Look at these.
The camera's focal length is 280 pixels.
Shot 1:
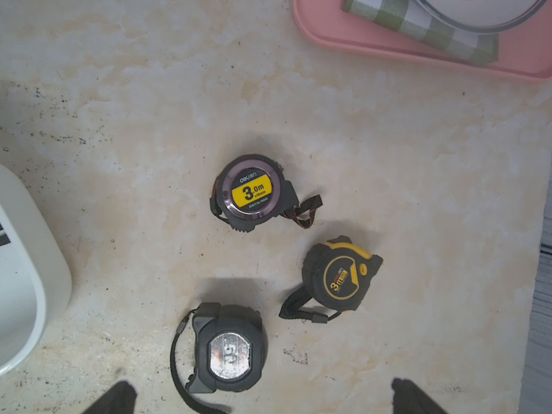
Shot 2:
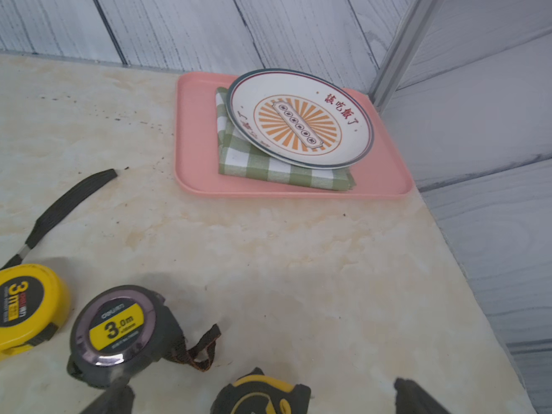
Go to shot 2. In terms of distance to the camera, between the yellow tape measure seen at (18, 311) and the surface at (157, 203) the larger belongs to the surface at (157, 203).
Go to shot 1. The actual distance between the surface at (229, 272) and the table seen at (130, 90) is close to 17.8cm.
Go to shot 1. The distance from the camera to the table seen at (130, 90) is 25.1cm.
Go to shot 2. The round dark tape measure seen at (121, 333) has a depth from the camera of 17.4cm.
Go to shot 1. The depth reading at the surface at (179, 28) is 25.8cm.
